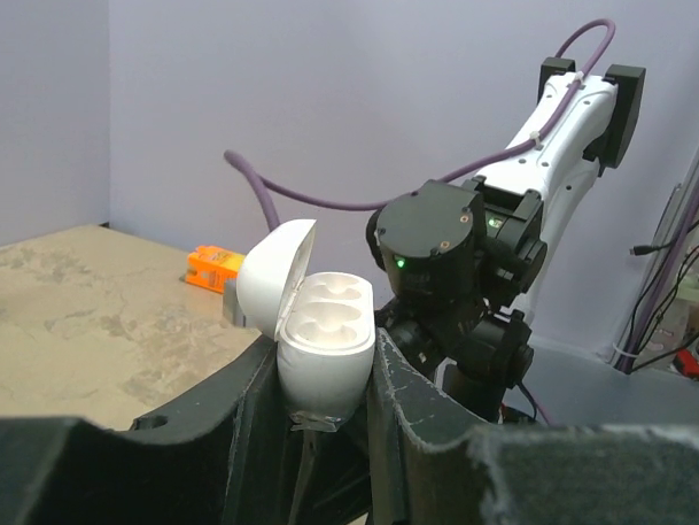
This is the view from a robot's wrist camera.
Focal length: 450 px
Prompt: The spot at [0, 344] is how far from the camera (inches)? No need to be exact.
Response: 20 in

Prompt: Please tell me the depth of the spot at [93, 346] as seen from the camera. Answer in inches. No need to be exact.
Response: 21 in

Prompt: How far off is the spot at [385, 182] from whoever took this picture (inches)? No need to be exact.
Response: 31 in

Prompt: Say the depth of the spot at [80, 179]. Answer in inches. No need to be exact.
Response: 34 in

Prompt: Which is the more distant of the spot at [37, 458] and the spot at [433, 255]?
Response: the spot at [433, 255]

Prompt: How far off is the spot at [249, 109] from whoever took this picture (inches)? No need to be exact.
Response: 32 in

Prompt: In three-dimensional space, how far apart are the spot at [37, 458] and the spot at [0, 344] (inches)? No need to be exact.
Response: 24 in

